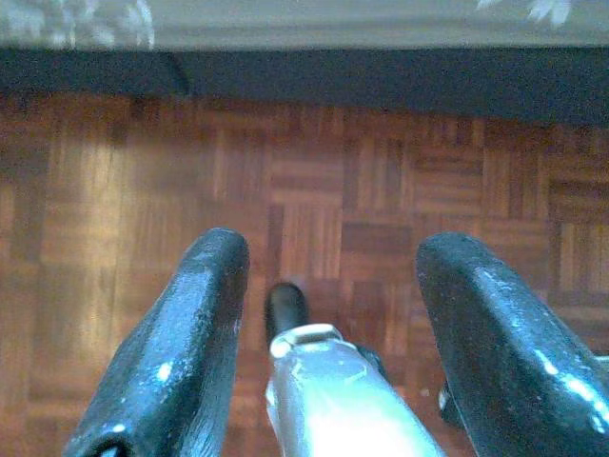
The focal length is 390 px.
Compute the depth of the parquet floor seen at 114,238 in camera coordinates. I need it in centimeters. 64.8 cm
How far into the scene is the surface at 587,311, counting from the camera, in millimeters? 693 mm
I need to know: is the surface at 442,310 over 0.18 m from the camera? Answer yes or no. no
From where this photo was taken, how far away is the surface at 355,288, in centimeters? 66.9 cm
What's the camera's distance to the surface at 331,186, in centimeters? 67.9 cm
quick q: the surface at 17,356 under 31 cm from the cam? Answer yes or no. no
